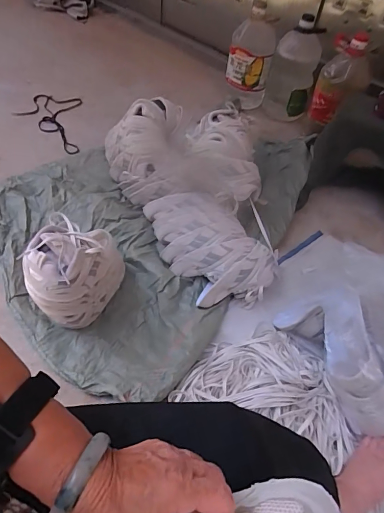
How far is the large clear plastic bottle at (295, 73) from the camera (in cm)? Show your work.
Edge pixels: (308, 13), (279, 120)
True size ≈ 40.2 cm
Apparent size = √((308 - 279)² + (120 - 13)²) = 111 px
Focal length ≈ 380 px
Distance = focal length × true size / apparent size = 380 × 40.2 / 111 = 137.6 cm
